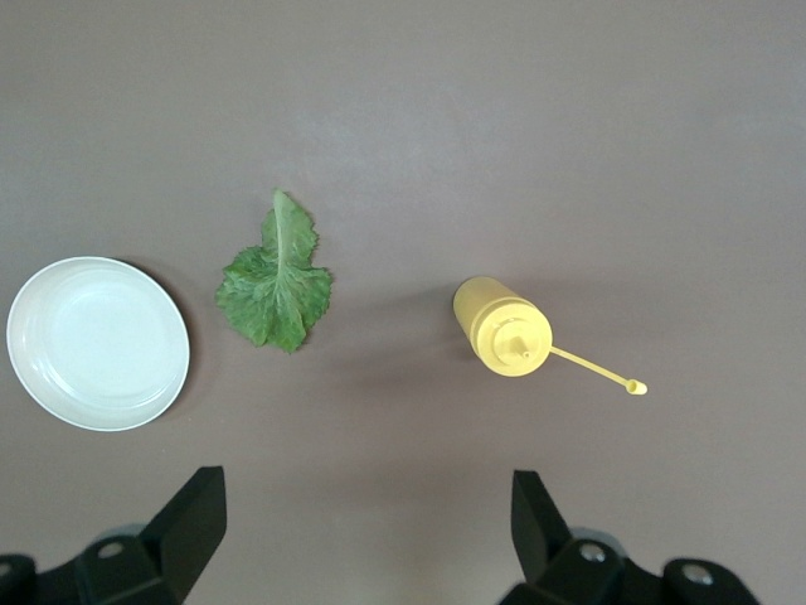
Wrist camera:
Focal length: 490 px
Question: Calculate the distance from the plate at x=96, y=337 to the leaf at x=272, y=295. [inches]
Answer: Estimated: 8.4 inches.

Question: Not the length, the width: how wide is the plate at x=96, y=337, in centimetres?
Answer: Roughly 19.8 centimetres.

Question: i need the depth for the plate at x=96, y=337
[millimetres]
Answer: I'd estimate 550 millimetres.

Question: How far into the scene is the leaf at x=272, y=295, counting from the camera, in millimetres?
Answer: 531 millimetres, roughly.

